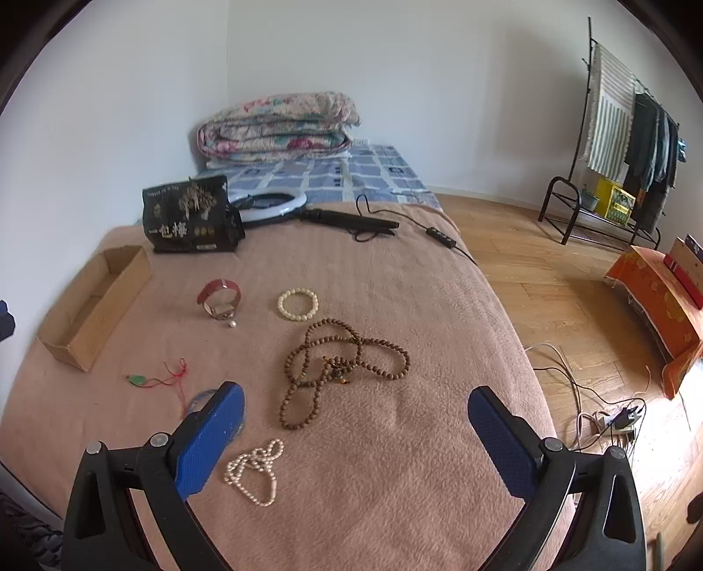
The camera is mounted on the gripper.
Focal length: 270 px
Of pixel (205, 430) and the blanket at (395, 286), the camera is farther from the blanket at (395, 286).
From where the picture was taken, pixel (272, 267) is about 0.447 metres away.
As far as I can tell, pixel (254, 476) is 0.207 metres from the camera.
Relative to the camera, pixel (453, 494) sits at a depth of 0.198 metres.
As far as I can tell, pixel (325, 177) is 0.875 metres from the camera.
